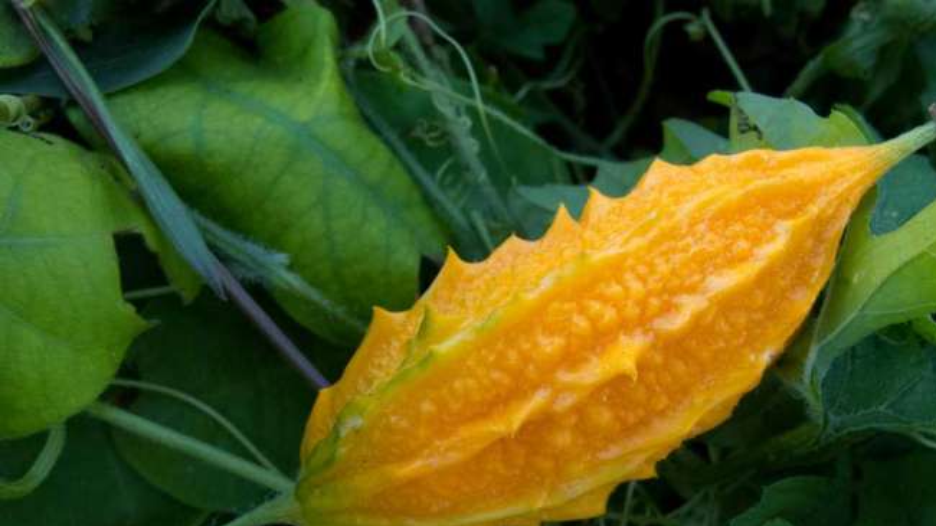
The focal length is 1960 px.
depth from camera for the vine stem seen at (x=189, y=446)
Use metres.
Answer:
0.303
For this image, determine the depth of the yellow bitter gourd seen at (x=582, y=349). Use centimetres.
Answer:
26.8
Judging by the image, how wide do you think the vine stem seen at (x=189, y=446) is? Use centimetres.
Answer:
0.3
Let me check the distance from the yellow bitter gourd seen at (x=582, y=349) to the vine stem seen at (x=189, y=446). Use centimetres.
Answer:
7.1
